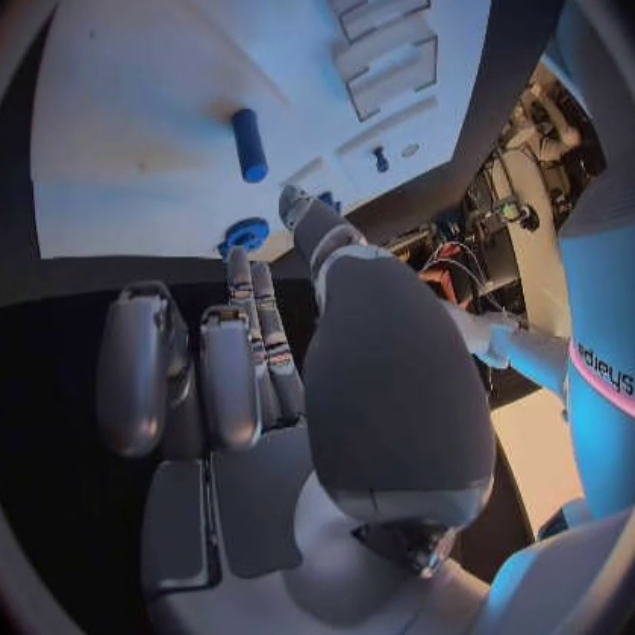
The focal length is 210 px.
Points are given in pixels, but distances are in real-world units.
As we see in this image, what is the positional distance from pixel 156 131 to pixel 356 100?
13.3cm

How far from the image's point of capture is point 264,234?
266 mm

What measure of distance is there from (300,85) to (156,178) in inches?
4.67

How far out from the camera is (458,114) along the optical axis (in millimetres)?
157

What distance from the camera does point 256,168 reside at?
0.100 meters

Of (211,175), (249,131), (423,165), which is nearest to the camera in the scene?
(249,131)

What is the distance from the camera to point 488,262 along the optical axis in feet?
3.896

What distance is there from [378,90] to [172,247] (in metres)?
0.255

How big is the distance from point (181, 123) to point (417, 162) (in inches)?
11.45

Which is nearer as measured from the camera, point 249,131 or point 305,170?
point 249,131

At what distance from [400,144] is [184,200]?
232 mm

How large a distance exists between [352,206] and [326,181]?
11.4 cm

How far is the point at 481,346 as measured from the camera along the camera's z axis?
430mm

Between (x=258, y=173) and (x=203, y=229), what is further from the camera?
(x=203, y=229)

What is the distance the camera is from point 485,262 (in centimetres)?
116.8

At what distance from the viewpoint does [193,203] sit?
16.1cm

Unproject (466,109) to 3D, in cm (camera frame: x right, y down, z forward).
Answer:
(17.4, -19.0, 15.0)

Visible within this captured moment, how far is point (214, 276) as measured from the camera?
365mm

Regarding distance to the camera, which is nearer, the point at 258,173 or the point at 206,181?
the point at 258,173

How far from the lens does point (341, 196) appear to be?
0.884ft

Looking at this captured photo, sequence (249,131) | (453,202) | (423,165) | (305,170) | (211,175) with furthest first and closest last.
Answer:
1. (453,202)
2. (423,165)
3. (305,170)
4. (211,175)
5. (249,131)

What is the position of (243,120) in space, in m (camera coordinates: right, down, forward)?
(-0.046, -0.096, 0.097)

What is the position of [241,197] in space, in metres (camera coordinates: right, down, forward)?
(-0.080, -0.100, 0.190)
